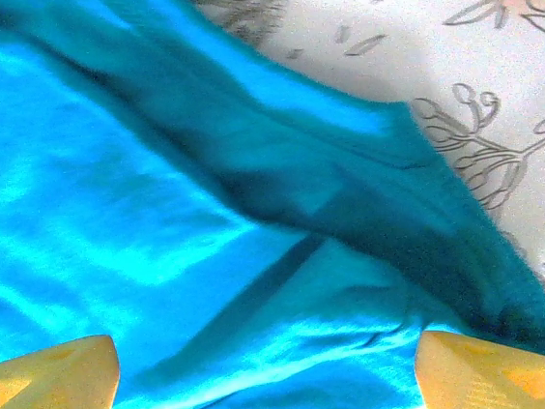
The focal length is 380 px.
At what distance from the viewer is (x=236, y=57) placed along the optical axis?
9.8 centimetres

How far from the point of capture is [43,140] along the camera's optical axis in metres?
0.12

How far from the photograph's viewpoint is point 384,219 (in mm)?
106

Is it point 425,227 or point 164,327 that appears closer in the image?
point 425,227

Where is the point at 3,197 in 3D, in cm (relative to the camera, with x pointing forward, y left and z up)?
(13.6, 10.0, 0.3)

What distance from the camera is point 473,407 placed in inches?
2.78

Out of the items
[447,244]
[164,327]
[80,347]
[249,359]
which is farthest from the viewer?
[164,327]

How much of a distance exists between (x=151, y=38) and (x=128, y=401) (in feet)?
0.49

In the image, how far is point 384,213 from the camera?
4.13 inches

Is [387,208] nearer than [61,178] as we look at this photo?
Yes

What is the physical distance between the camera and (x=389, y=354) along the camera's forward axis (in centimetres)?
11.8

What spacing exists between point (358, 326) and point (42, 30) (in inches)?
4.96

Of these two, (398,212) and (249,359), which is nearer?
(398,212)

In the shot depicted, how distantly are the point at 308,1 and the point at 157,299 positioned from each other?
11.1 cm

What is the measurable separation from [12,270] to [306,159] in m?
0.13

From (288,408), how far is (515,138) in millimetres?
118

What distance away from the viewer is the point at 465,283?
103 millimetres

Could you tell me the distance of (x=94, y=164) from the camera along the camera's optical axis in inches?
4.82

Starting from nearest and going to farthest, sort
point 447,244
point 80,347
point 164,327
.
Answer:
point 80,347
point 447,244
point 164,327

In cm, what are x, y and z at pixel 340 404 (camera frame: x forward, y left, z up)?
(13.6, -2.5, -7.2)

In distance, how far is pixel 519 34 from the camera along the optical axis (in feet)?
0.27

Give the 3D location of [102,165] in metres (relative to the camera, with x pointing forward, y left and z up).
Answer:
(0.121, 0.055, 0.013)

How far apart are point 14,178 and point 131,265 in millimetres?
52
